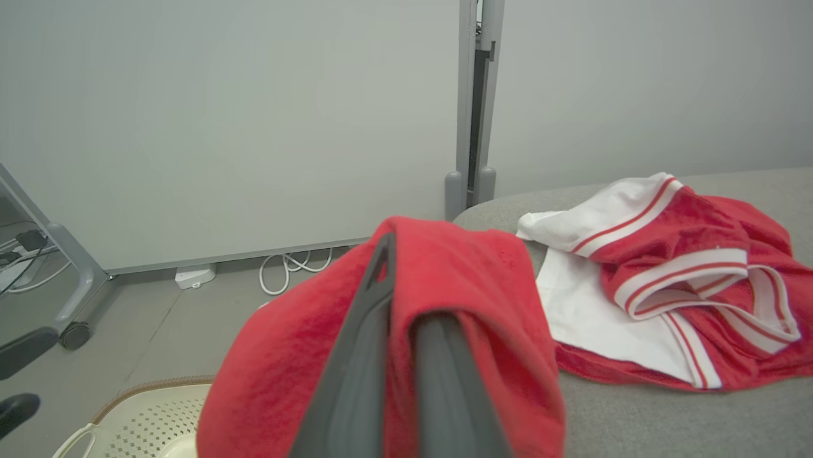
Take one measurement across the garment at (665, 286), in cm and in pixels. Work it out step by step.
Real size ≈ 15.5 cm
Edge pixels: (665, 173), (665, 385)
Size in pixels = 385 − 173 = 212 px
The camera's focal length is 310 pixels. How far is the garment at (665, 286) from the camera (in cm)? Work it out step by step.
Distance = focal length × real size ÷ size in pixels = 310 × 15.5 ÷ 212 = 22.7 cm
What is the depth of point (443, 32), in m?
0.539
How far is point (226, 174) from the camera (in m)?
0.663
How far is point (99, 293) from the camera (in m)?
0.831
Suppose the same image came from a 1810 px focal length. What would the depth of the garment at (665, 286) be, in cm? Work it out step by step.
Distance = focal length × real size ÷ size in pixels = 1810 × 15.5 ÷ 212 = 132.3 cm
